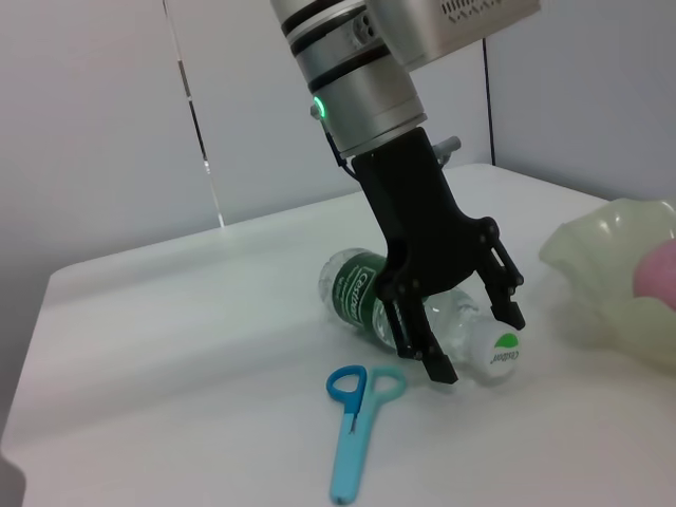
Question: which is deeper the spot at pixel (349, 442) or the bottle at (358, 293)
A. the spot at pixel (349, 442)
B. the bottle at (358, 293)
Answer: B

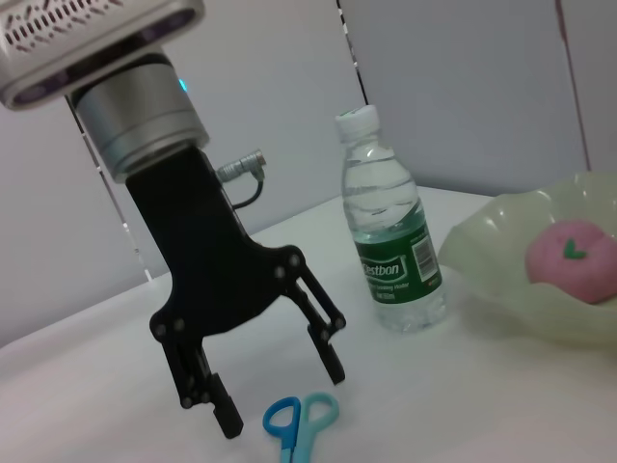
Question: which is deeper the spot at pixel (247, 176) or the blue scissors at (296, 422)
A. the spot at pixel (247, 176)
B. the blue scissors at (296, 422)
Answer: A

